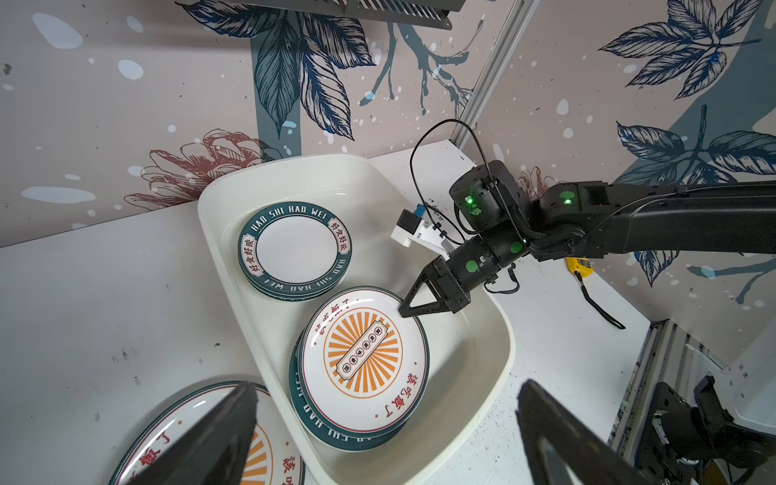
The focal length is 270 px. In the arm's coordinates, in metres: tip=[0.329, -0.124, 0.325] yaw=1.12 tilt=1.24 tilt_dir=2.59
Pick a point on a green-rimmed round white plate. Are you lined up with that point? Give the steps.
Green-rimmed round white plate: pixel (362, 347)
Spot straight below the gripper: (324, 465)
Gap right in the image ≈ 0.042 m
Gap up in the image ≈ 0.135 m
Image right, in the arm's axes = (cos(yaw), sin(yaw)) = (cos(1.12), sin(1.12)) = (0.436, 0.900)
Image up, in the arm's axes = (-sin(yaw), cos(yaw)) = (-0.900, 0.436)
Move = gap right * image right + gap up * image up = 0.042 * (0.436, 0.900) + 0.135 * (-0.900, 0.436) = (-0.103, 0.097) m
New position = tip + move = (0.329, -0.124) + (-0.103, 0.097) = (0.226, -0.027) m
Length of the move = sqrt((-0.103)^2 + 0.097^2) = 0.141 m
Lined up (within 0.02 m)? 0.141 >= 0.02, so no
